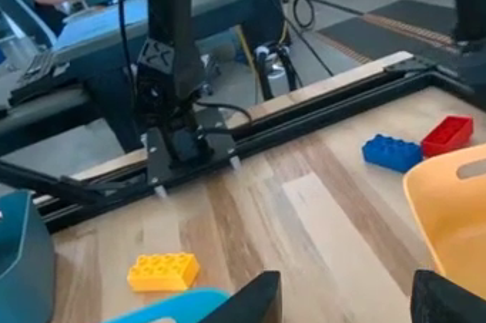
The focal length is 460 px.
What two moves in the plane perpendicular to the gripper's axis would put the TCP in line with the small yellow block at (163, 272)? Left: 14.9cm, down: 15.3cm
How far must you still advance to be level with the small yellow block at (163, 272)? Approximately 30.2cm
